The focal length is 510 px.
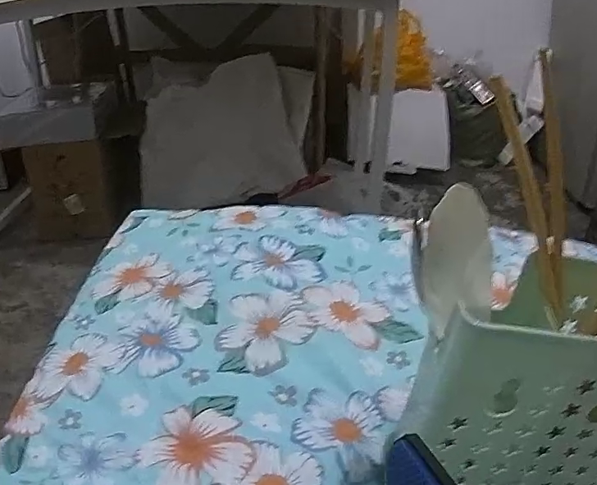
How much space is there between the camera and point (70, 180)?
1.28 metres

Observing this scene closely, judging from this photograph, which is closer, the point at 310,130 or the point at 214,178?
the point at 214,178

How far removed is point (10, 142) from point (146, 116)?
39.1cm

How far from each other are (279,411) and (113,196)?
1.23 metres

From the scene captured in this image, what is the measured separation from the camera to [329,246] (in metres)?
0.45

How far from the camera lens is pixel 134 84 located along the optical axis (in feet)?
6.69

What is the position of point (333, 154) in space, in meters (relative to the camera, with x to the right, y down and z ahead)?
(0.137, -0.327, 1.872)

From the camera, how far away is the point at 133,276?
0.42 m

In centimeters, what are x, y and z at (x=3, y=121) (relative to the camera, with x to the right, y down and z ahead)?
(-77.9, -35.5, 117.8)

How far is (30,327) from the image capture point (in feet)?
3.42

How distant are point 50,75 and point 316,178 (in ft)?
3.56

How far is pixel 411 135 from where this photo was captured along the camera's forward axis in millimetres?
1778

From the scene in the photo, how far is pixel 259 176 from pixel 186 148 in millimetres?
255

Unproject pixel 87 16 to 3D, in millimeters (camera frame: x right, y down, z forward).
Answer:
(-730, -865, 1624)

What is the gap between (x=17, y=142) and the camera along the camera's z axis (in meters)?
1.21

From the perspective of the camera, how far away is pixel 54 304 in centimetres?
112.7

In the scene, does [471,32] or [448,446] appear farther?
[471,32]

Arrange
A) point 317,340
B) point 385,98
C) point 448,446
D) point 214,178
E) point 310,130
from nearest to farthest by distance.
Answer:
point 448,446, point 317,340, point 385,98, point 214,178, point 310,130

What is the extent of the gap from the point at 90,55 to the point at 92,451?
1816mm

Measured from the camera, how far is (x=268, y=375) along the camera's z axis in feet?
1.04

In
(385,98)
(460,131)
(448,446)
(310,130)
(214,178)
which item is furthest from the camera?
(460,131)

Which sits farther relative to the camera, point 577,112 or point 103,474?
point 577,112

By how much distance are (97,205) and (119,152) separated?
0.18 metres
